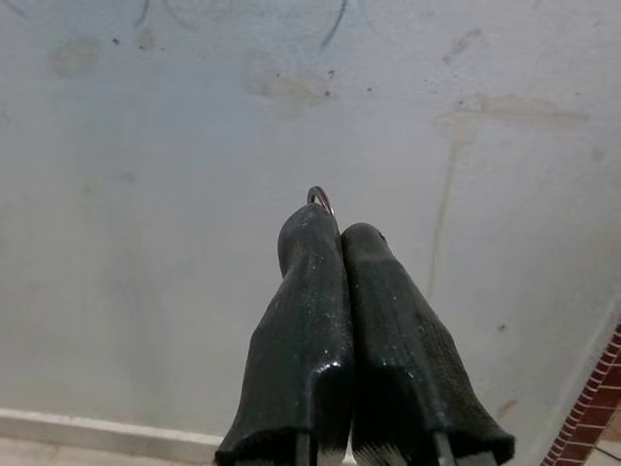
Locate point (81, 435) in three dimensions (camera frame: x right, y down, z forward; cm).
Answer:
(-49.4, 44.3, 83.1)

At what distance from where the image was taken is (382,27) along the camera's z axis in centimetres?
47.3

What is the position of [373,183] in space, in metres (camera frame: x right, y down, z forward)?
(0.084, -0.062, 0.553)

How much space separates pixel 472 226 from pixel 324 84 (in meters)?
0.291

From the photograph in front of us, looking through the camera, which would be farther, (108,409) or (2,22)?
(108,409)

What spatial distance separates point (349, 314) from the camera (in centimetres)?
6.5

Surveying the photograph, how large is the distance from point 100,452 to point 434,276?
0.801m

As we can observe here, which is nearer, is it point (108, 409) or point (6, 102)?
point (6, 102)

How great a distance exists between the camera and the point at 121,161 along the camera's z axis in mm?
564

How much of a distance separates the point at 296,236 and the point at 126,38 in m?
0.532

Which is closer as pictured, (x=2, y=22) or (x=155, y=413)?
(x=2, y=22)

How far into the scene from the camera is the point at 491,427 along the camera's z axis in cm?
5.7

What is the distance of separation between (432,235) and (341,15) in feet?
1.055

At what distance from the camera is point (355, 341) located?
63 mm

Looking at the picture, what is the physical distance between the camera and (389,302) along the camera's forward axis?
0.065 meters

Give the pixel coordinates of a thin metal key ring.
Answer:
(321, 195)

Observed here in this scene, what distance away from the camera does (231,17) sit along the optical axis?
1.571ft

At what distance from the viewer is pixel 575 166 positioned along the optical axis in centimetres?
52.9
